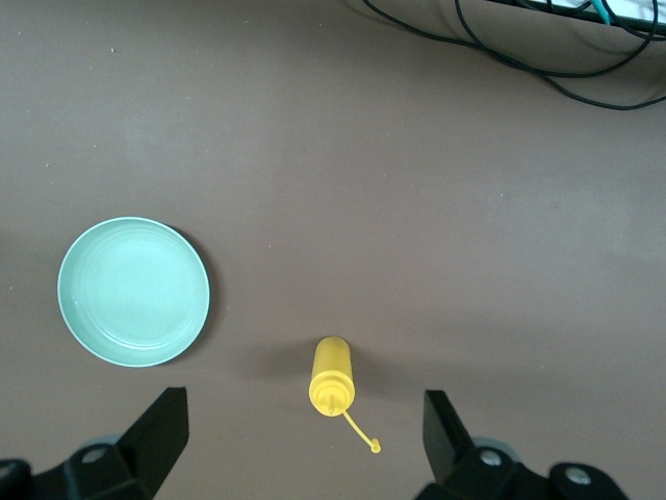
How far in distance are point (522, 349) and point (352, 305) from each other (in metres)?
0.244

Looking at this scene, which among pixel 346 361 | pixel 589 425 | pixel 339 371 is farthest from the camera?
pixel 589 425

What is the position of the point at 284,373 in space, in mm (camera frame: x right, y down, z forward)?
(-70, 168, 557)

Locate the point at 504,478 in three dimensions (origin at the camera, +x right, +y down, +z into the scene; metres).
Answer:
(0.041, 0.055, 0.096)

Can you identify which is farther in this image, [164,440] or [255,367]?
[255,367]

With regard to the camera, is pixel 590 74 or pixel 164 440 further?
pixel 590 74

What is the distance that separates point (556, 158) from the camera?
1.746 feet

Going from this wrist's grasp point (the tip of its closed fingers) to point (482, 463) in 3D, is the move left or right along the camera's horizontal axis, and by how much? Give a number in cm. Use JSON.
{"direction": "right", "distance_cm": 4.8}

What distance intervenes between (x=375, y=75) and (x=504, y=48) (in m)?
0.172

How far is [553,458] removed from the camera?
0.567 metres

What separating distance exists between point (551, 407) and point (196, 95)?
0.645 m

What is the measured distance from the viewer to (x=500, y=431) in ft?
1.846

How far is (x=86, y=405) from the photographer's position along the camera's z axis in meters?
0.561

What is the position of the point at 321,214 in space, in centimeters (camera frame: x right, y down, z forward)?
(-1.9, -5.0, 53.7)

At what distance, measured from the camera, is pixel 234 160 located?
1.745ft

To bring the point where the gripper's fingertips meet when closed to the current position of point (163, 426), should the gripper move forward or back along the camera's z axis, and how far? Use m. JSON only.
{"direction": "back", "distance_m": 0.035}

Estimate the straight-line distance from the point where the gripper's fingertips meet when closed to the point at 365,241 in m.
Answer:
0.387

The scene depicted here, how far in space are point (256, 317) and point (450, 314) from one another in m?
0.264

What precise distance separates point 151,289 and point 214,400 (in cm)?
17.8

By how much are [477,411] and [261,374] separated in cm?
30.5

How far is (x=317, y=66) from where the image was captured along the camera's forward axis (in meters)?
0.522

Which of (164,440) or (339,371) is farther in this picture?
(339,371)

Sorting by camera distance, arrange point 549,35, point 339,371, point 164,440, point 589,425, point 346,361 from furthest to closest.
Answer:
1. point 589,425
2. point 549,35
3. point 346,361
4. point 339,371
5. point 164,440

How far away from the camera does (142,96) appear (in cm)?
52.5

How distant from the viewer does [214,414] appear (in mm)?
562

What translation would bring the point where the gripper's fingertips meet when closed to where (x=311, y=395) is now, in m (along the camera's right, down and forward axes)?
(-0.014, 0.090, 0.255)

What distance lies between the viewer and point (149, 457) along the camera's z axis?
0.392ft
